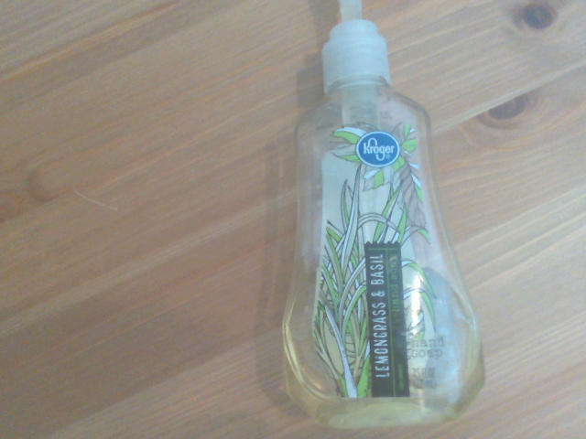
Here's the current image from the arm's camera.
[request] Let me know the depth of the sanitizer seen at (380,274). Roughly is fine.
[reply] 8 in
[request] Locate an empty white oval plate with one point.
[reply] I don't see the empty white oval plate anywhere in the frame.
